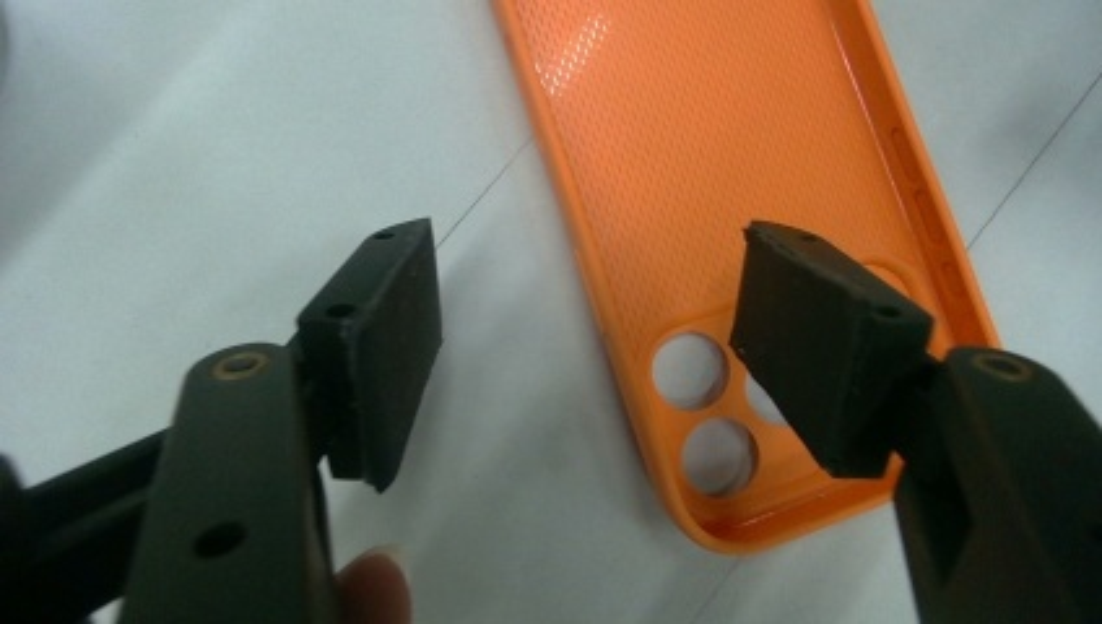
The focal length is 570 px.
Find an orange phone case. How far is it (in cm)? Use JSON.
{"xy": [718, 107], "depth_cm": 12.5}
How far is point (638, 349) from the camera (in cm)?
11.9
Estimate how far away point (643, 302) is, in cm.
12.0
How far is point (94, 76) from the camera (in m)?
0.116
